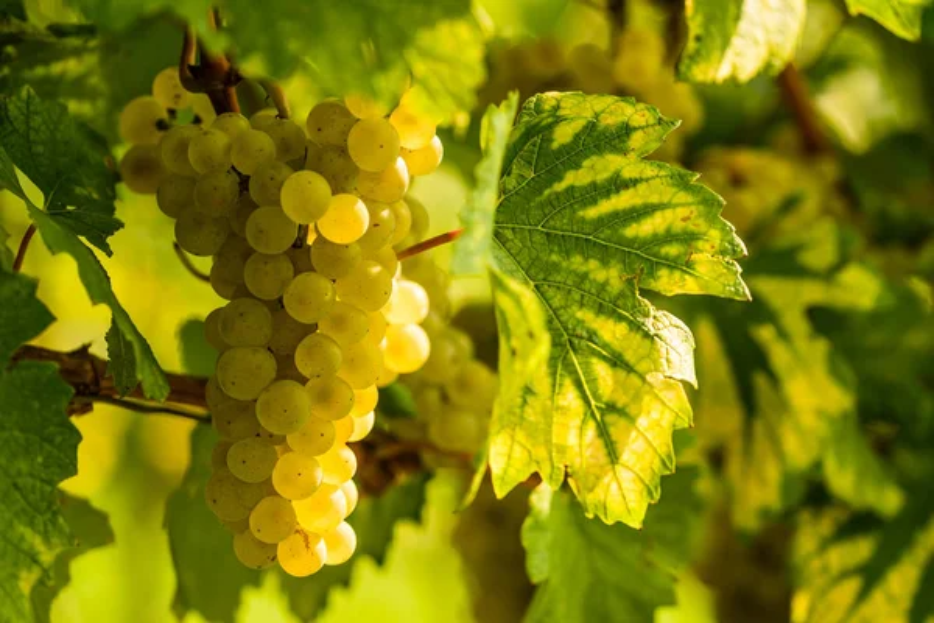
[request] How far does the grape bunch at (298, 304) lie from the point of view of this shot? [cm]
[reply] 47.0 cm
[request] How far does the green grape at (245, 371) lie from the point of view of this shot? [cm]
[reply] 47.1 cm
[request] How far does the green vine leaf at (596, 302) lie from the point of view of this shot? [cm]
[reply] 48.9 cm
